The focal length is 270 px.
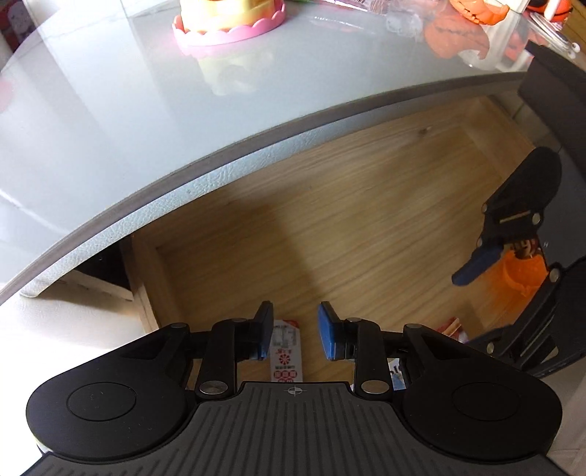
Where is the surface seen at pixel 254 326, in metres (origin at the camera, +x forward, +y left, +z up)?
(0.100, 0.016, -0.033)

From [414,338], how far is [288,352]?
128mm

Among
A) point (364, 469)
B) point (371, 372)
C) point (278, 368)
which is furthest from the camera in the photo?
point (278, 368)

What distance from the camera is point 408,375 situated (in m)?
0.07

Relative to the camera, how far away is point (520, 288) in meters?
0.21

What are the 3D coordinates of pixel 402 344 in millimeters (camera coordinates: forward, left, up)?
(85, -37, -36)

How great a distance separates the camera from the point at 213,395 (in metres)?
0.06

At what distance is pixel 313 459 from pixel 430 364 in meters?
0.04

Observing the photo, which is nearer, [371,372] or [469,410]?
[469,410]

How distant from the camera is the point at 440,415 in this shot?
4.4cm

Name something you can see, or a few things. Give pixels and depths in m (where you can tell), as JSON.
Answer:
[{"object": "orange toy", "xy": [472, 7]}, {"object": "white-and-red packet", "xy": [286, 347], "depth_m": 0.191}, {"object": "open wooden drawer", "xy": [366, 219]}, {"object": "tabletop", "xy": [109, 128]}]

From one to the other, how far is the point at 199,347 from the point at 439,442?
0.08 metres

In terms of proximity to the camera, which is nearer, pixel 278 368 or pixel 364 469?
pixel 364 469

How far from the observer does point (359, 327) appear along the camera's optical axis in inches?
3.74

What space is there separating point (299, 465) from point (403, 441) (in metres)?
0.02

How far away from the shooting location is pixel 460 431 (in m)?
0.04

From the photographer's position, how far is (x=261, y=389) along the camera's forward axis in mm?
58

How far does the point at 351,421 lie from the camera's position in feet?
0.15
